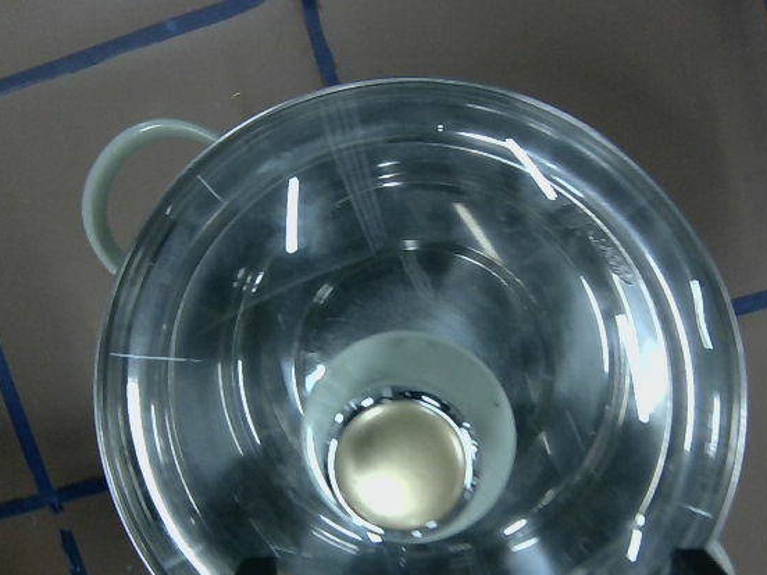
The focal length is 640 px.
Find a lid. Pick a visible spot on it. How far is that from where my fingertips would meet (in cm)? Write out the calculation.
Where the fingertips would meet: at (470, 570), depth ~ 16.0 cm
Lid: at (599, 347), depth ~ 28.9 cm
Ahead = object depth - fingertip depth = 28.9 - 16.0 = 12.9 cm
Right of the fingertips ~ 6.7 cm
Down from the fingertips ~ -5.2 cm
Distance = sqrt(ahead**2 + right**2 + down**2) = sqrt(12.9**2 + 6.7**2 + (-5.2)**2) = 15.4 cm
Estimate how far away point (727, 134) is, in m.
0.350
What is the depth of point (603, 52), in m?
0.348
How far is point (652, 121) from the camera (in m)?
0.351
